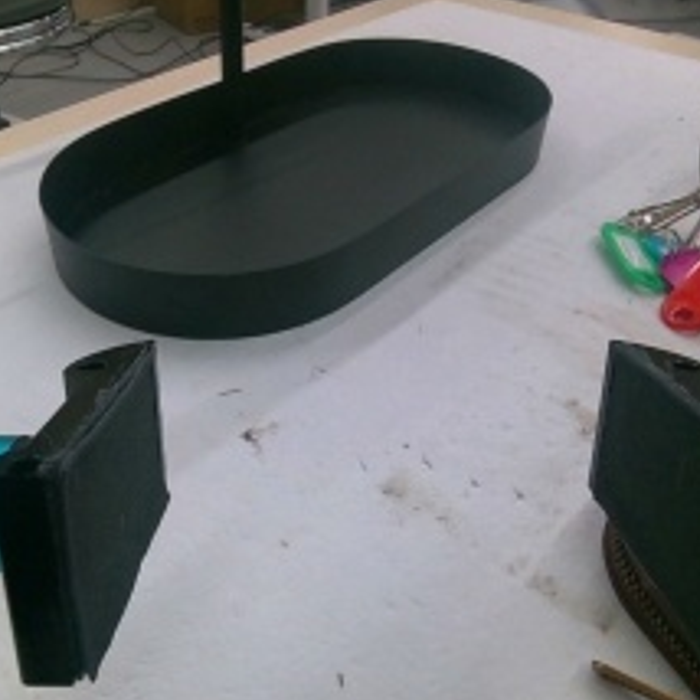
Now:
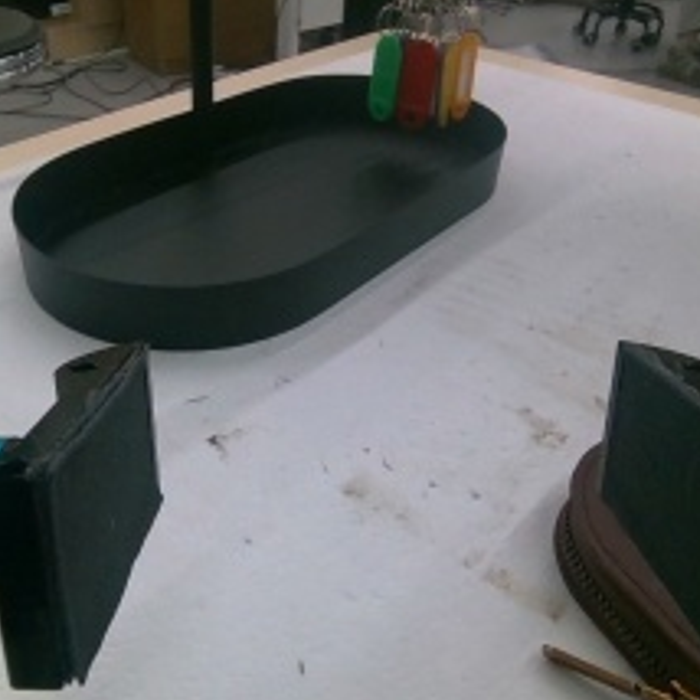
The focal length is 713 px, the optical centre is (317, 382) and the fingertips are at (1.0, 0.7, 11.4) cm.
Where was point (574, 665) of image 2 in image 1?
[624, 682]
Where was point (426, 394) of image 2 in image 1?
[468, 385]
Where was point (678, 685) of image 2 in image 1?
out of view
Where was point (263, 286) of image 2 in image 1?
[295, 271]
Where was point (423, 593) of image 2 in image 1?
[466, 601]
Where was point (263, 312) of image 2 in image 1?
[296, 298]
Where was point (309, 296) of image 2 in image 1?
[344, 280]
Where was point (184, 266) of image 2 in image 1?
[214, 248]
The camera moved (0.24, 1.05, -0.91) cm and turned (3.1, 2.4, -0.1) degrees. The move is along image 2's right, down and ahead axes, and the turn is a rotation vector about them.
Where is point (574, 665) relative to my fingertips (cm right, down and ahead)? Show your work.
In image 1: (624, 682)
Lens distortion: small
Without the rotation = (624, 682) rotated by (-3.1, -2.4, 0.1) degrees = (596, 723)
Disparity in y = 723 - 665 = 58 px
Pixels from centre = 723 - 382 = 341 px
Depth = (focal length × move down - pixels from centre × move ahead) / disparity = (713 × 1.05 - 341 × (-0.91)) / 58 = (748.65 - (-310.31)) / 58 = 1058.96 / 58 = 18.3 cm
Right of the camera = (x - centre x) × depth / focal length = (574 - 317) × 18.3 / 713 = 6.6 cm
Down from the camera = (y - centre y) × depth / focal length = (665 - 382) × 18.3 / 713 = 7.3 cm
From the fingertips = (right, down, depth) - fingertips = (6.6, 7.3, 18.3) - (1.0, 0.7, 11.4) = (5.6, 6.6, 6.9) cm
Is that point where the fingertips would close? no
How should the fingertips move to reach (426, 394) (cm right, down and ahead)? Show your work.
In image 1: (468, 385)
Lens distortion: small
Without the rotation = (468, 385) rotated by (-3.1, -2.4, 0.1) degrees = (437, 424)
Disparity in y = 424 - 394 = 30 px
Pixels from centre = 424 - 382 = 42 px
Depth = (focal length × move down - pixels from centre × move ahead) / disparity = (713 × 1.05 - 42 × (-0.91)) / 30 = (748.65 - (-38.22)) / 30 = 786.87 / 30 = 26.2 cm
Right of the camera = (x - centre x) × depth / focal length = (426 - 317) × 26.2 / 713 = 4.0 cm
Down from the camera = (y - centre y) × depth / focal length = (394 - 382) × 26.2 / 713 = 0.4 cm
From the fingertips = (right, down, depth) - fingertips = (4.0, 0.4, 26.2) - (1.0, 0.7, 11.4) = (3.0, -0.3, 14.8) cm
Is that point where the fingertips would close? no
